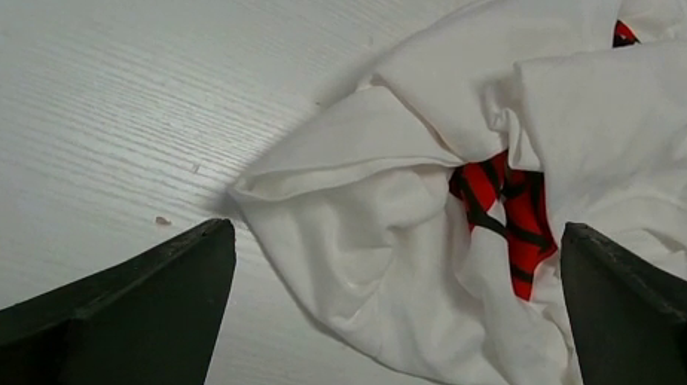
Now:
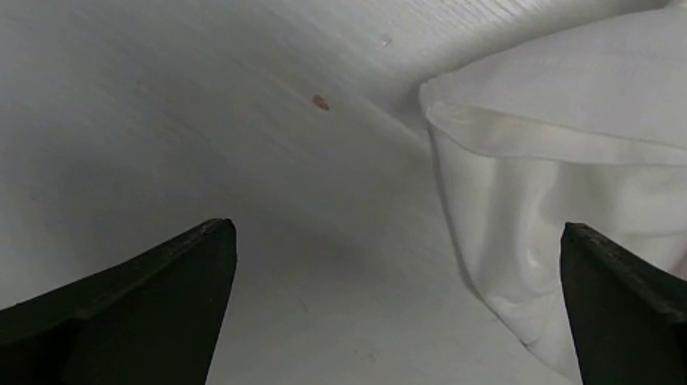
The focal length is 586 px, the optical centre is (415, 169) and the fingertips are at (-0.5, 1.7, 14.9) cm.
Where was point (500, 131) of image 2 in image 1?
[285, 185]
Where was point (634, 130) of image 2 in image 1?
[359, 155]
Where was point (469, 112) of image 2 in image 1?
[262, 179]
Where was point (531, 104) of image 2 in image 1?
[296, 162]
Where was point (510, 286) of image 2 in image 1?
[340, 300]
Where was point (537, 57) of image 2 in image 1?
[291, 139]
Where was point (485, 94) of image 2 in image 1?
[268, 165]
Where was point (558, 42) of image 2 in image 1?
[300, 130]
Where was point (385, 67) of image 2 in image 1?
[201, 186]
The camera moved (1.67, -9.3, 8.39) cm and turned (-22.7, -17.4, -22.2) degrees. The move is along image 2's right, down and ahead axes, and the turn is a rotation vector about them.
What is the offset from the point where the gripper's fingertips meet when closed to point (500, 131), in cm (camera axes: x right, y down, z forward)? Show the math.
In image 1: (285, 185)
Lens distortion: small
Without the rotation = (285, 185) rotated by (22.7, 17.4, 22.2) degrees = (511, -71)
Disparity in y = -71 - 131 = -202 px
Pixels from centre = -71 - 169 = -240 px
Depth = (focal length * move down - pixels from centre * move ahead) / disparity = (586 * (-9.3) - (-240) * 8.39) / (-202) = (-5449.8 - (-2013.6)) / (-202) = -3436.2 / (-202) = 17.0 cm
Right of the camera = (x - centre x) * depth / focal length = (500 - 415) * 17.0 / 586 = 2.5 cm
Down from the camera = (y - centre y) * depth / focal length = (131 - 169) * 17.0 / 586 = -1.1 cm
Offset = (right, down, depth) - fingertips = (2.5, -1.1, 17.0) - (-0.5, 1.7, 14.9) = (3.0, -2.8, 2.1) cm
Between the fingers? no
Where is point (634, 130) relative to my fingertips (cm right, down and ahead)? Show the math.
In image 1: (359, 155)
Lens distortion: small
Without the rotation = (359, 155) rotated by (22.7, 17.4, 22.2) degrees = (600, -77)
Disparity in y = -77 - 130 = -207 px
Pixels from centre = -77 - 169 = -246 px
Depth = (focal length * move down - pixels from centre * move ahead) / disparity = (586 * (-9.3) - (-246) * 8.39) / (-207) = (-5449.8 - (-2063.94)) / (-207) = -3385.86 / (-207) = 16.4 cm
Right of the camera = (x - centre x) * depth / focal length = (634 - 415) * 16.4 / 586 = 6.1 cm
Down from the camera = (y - centre y) * depth / focal length = (130 - 169) * 16.4 / 586 = -1.1 cm
Offset = (right, down, depth) - fingertips = (6.1, -1.1, 16.4) - (-0.5, 1.7, 14.9) = (6.6, -2.8, 1.5) cm
Between the fingers? no
